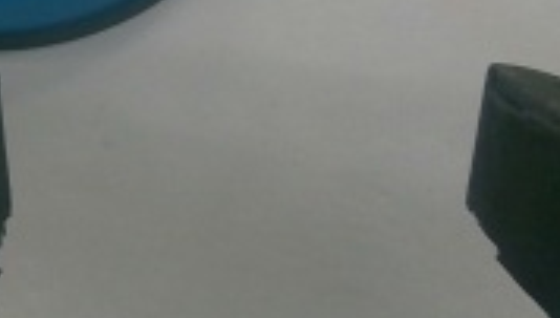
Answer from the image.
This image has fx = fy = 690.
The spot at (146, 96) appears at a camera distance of 20 cm.
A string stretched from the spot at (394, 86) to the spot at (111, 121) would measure 8 cm.
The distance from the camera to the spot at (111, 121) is 19 cm.
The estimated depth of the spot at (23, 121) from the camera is 19 cm.
